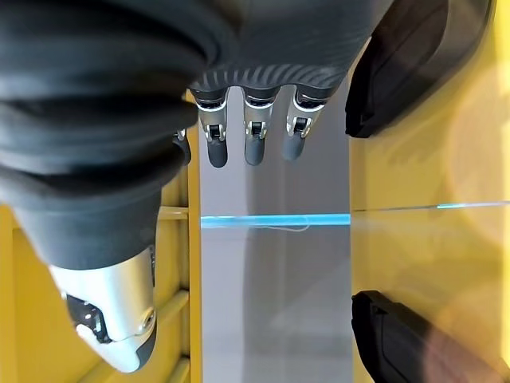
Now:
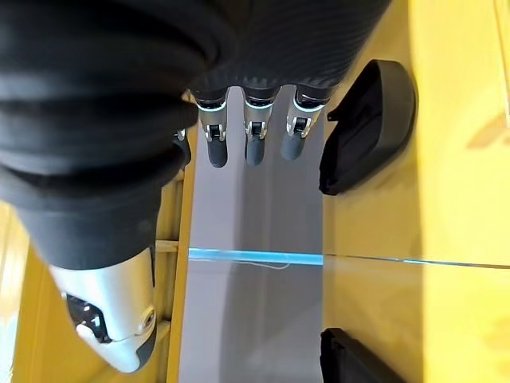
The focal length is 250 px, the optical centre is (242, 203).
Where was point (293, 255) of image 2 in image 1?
[314, 215]
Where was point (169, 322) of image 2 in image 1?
[187, 292]
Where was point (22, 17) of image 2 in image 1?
on the gripper
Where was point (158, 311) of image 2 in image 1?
[175, 283]
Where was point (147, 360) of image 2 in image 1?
on the gripper
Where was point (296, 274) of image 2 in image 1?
[318, 234]
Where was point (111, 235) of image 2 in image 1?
on the gripper
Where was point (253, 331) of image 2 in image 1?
[276, 295]
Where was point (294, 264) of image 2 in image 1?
[315, 225]
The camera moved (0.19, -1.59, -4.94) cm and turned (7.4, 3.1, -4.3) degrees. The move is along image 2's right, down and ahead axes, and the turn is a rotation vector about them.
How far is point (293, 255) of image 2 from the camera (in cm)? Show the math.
In image 1: (314, 215)
Lens distortion: small
Corrected for the turn = (314, 215) rotated by (-7.4, -3.1, 4.3) degrees = (298, 252)
Parallax in x = 298 - 293 = 5 px, too small to triangulate
Depth by eye ≈ 62.1 cm
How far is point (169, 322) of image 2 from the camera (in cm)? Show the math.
In image 1: (187, 292)
Lens distortion: small
Corrected for the turn = (187, 292) rotated by (-7.4, -3.1, 4.3) degrees = (161, 327)
Parallax in x = 161 - 169 = -8 px, too small to triangulate
Depth by eye ≈ 39.5 cm
